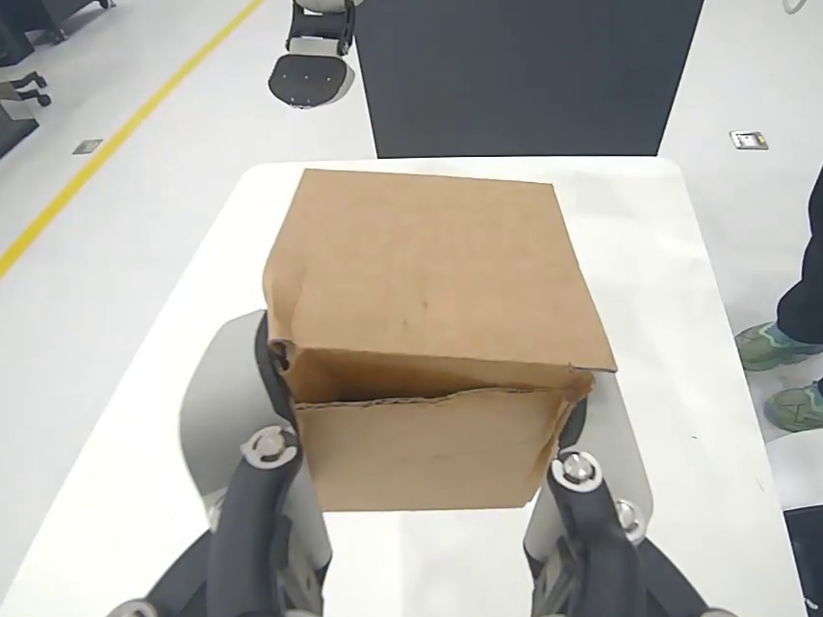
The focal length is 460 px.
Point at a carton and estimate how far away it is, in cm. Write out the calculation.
Location: (426, 321)
Edge pixels: (270, 341), (605, 335)
Size in the image = sqrt((605 - 270)**2 + (341 - 335)**2) = 335 px
Physical size ~ 7.3 cm
Depth = focal length * physical size / size in the image = 460 * 7.3 / 335 = 10.0 cm
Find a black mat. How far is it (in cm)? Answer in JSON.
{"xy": [539, 33], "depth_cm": 95.2}
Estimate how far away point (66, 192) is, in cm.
194.2
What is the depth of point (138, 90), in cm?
250.8
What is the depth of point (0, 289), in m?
1.612
